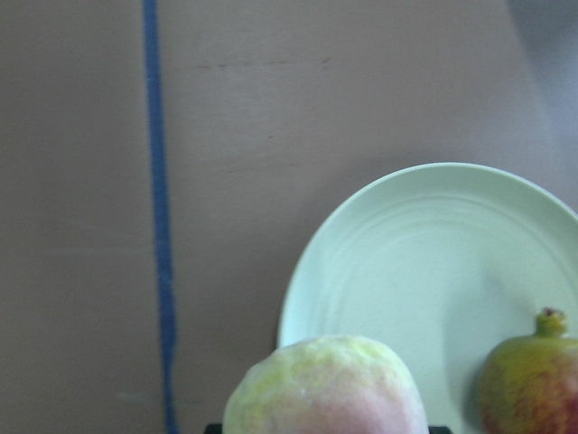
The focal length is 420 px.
Check the photo: how much farther is pixel (x=472, y=109) than pixel (x=7, y=253)?

0.069 m

Not the pixel distance, the real one: how far is pixel (x=94, y=378) from pixel (x=26, y=402)?

0.037 m

Quick one: depth of pixel (x=94, y=378)?

0.241 m

If I drew a straight line from pixel (x=472, y=109) to pixel (x=470, y=259), how long would it be?

0.118 m

how far away is pixel (x=26, y=402) from the camera in this shot

0.233 m

How far do you reckon pixel (x=381, y=328) is from pixel (x=166, y=222)?

0.152 m

From this vantage point, how far off is pixel (x=381, y=328)?

0.262 m

